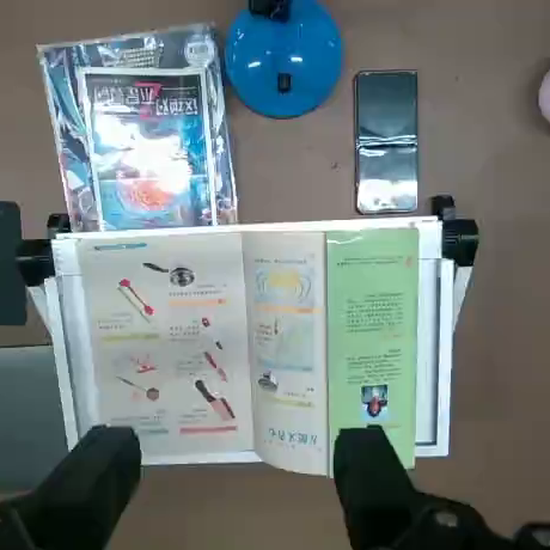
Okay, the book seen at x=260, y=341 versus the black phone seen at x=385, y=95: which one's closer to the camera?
The book is closer to the camera.
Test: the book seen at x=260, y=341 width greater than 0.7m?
no
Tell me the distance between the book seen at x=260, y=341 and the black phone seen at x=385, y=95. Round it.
About 33cm.
